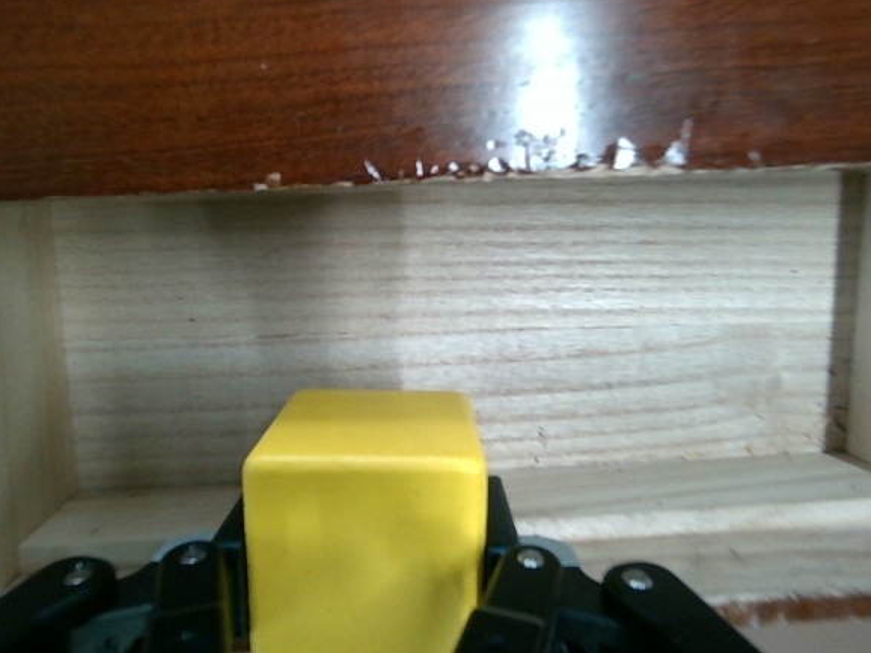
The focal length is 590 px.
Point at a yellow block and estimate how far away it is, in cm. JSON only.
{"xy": [363, 481], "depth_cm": 12.3}
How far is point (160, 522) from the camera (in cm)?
18.8
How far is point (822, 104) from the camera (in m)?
0.129
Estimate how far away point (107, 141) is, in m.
0.123
